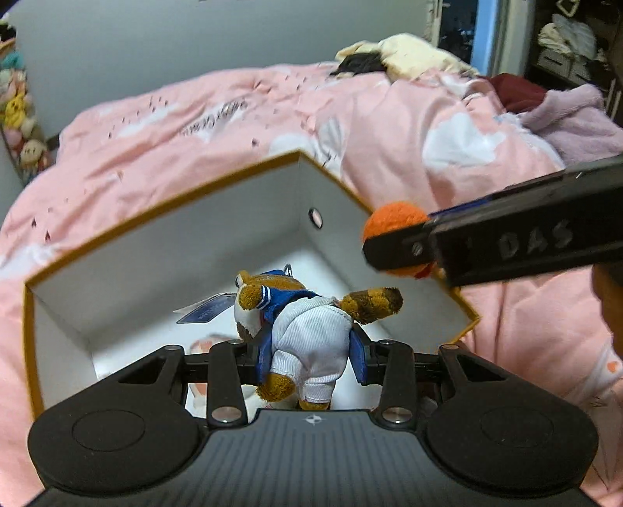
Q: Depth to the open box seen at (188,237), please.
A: 0.255 m from the camera.
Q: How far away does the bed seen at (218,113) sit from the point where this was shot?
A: Its depth is about 0.561 m.
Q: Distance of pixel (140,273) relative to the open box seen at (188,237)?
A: About 0.061 m, straight-line.
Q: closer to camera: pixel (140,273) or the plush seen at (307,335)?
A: That's the plush seen at (307,335).
